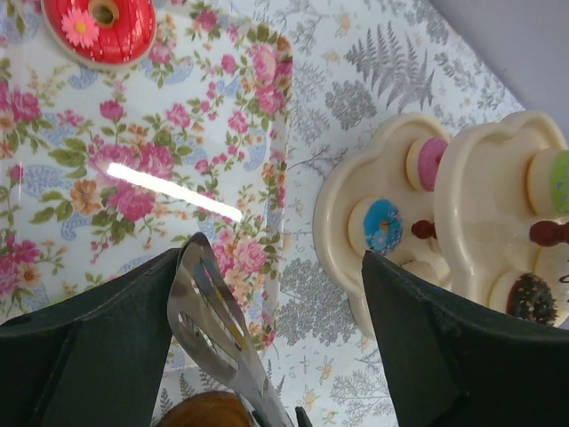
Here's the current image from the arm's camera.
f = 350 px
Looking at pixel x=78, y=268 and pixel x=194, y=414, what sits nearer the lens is pixel x=78, y=268.
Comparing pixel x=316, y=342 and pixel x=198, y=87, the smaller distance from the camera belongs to pixel x=198, y=87.
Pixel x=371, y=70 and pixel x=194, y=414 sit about 39.3 centimetres from each other.
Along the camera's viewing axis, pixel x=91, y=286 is 25.6 centimetres out.
